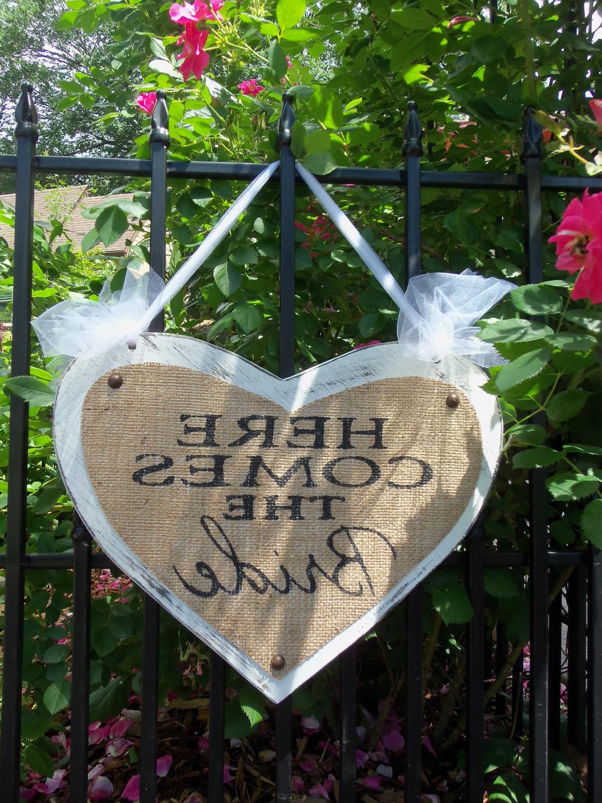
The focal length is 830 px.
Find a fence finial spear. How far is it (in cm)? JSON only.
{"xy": [27, 114], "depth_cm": 78.5}
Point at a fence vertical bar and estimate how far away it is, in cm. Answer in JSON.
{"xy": [286, 372], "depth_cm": 77.4}
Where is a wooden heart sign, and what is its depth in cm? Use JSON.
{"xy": [276, 488], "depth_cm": 74.4}
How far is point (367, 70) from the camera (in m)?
1.016
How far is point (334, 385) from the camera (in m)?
0.755
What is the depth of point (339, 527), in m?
0.746
